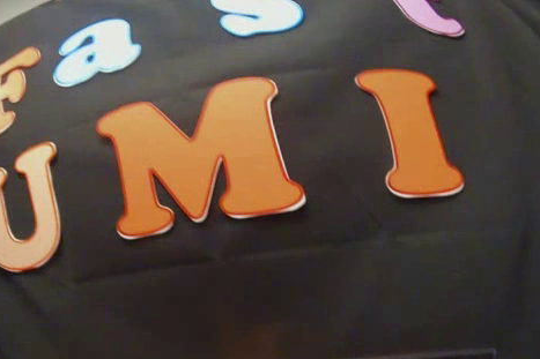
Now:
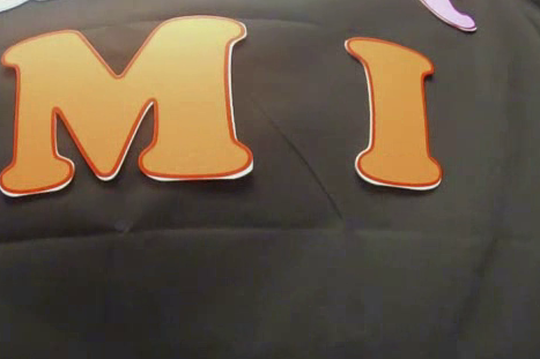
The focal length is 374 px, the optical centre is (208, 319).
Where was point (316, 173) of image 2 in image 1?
[356, 195]
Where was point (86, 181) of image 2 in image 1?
[183, 223]
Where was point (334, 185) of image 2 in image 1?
[373, 202]
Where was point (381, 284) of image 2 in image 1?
[429, 281]
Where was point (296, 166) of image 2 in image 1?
[339, 191]
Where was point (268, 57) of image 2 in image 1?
[299, 104]
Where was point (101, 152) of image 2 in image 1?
[191, 200]
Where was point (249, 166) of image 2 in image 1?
[302, 198]
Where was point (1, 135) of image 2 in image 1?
[111, 191]
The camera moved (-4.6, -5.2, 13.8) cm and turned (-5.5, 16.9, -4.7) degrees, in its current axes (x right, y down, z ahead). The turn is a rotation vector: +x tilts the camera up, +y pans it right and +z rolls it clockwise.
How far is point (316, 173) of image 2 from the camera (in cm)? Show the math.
Same point in image 1: (356, 195)
Lens distortion: too large to triangulate
Depth by eye ~ 47.1 cm
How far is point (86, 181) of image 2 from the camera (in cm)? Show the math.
Same point in image 1: (183, 223)
Lens distortion: too large to triangulate
Depth by eye ~ 46.6 cm
